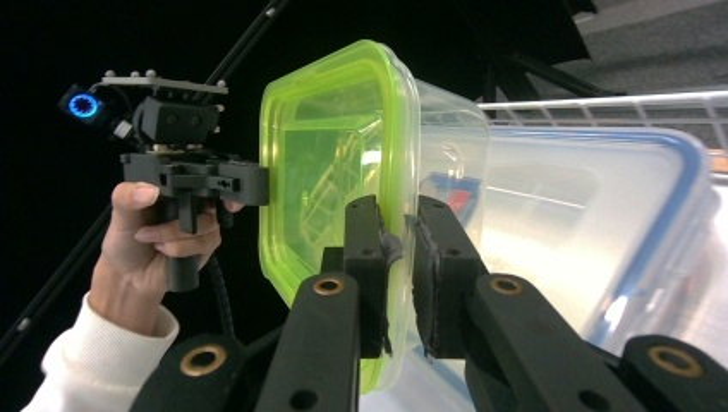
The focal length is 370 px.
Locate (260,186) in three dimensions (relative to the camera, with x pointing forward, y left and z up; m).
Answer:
(0.230, 0.064, 0.012)

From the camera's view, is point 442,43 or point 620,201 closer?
point 620,201

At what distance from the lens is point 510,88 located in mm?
1521

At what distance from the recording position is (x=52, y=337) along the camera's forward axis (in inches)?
39.67

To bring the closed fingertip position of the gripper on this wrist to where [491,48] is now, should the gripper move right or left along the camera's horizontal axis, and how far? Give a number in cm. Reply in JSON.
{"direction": "right", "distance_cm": 47.6}

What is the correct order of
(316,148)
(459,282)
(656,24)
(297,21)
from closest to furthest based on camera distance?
(459,282) < (316,148) < (297,21) < (656,24)

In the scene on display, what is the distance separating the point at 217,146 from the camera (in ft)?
3.611

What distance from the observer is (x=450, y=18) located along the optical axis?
4.463 ft

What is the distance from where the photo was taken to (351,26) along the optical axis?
1.201m

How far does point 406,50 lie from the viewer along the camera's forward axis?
1312mm

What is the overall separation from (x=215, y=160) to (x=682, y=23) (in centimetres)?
166.6

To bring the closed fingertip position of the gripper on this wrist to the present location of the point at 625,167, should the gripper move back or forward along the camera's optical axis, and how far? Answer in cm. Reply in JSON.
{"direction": "forward", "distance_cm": 3.6}

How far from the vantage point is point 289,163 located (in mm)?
210

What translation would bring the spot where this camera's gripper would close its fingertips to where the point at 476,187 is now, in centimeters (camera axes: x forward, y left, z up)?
(4.5, -3.9, 1.4)

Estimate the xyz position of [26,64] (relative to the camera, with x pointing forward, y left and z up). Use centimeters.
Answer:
(88.7, 80.5, 33.8)

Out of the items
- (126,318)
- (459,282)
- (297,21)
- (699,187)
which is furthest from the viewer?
(297,21)

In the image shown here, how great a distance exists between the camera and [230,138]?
111.4 cm

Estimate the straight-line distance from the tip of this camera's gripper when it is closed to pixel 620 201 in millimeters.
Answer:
94

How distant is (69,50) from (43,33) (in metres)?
0.055

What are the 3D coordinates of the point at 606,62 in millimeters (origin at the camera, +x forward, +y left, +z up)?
(1427, -939, 551)

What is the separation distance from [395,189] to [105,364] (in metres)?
0.359

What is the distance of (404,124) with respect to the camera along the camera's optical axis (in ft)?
0.297

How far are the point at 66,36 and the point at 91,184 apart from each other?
36.6 centimetres

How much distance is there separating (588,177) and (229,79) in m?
1.092

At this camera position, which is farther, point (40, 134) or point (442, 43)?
point (442, 43)

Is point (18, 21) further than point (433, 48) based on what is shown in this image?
No

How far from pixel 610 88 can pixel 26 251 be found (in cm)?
188.7
